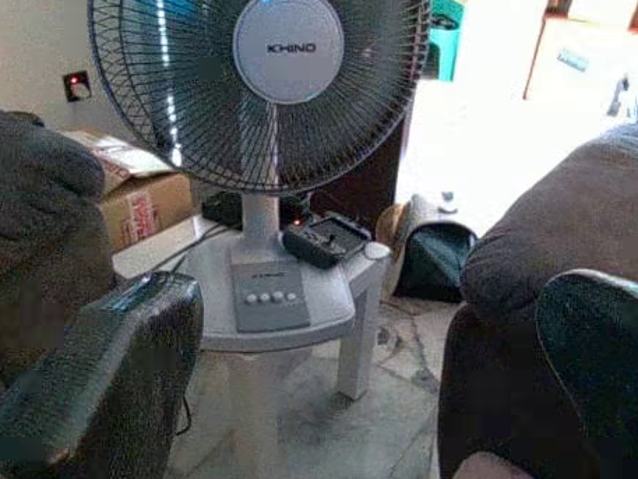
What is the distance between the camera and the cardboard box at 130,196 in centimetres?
About 98.7 cm from the camera.
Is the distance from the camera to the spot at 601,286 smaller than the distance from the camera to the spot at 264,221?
Yes
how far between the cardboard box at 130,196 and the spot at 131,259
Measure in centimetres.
It's about 11.3 cm.
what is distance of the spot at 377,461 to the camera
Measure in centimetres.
101.5 cm or so.
